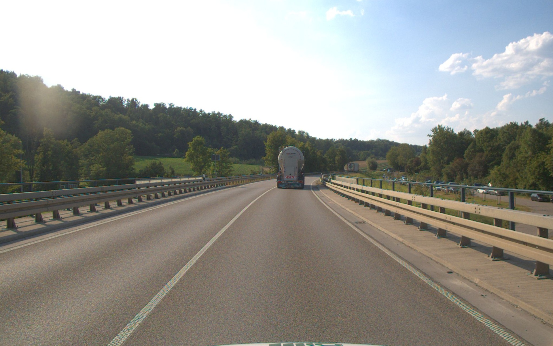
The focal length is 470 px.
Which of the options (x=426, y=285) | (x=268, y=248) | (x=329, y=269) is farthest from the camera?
(x=268, y=248)

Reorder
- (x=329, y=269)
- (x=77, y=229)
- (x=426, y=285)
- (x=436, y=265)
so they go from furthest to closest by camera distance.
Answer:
(x=77, y=229), (x=436, y=265), (x=329, y=269), (x=426, y=285)

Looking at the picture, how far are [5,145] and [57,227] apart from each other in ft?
121

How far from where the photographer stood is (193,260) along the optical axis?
8.07 meters

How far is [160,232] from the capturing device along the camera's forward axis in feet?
38.3

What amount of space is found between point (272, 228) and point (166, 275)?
20.2 feet

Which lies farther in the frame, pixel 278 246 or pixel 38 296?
pixel 278 246

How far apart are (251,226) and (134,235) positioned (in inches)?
134

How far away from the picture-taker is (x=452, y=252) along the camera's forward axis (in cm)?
860

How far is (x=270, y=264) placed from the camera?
7.93 metres

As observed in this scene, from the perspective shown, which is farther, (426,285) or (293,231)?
(293,231)

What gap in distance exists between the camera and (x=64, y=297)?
5689 mm

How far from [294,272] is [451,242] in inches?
162

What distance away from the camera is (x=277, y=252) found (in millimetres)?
9097

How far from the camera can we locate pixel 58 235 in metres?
11.0

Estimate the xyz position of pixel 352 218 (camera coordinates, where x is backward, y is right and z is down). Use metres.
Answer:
(-16.13, 2.47, 1.59)

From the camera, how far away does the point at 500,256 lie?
7.75 m

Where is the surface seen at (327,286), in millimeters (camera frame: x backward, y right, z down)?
(-6374, 634, 1514)

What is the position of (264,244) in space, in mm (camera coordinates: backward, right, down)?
(-9960, -355, 1514)

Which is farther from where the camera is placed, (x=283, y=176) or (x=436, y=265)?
(x=283, y=176)

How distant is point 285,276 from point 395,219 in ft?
26.6

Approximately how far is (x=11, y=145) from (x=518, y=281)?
4154cm

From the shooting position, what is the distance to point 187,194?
28329mm
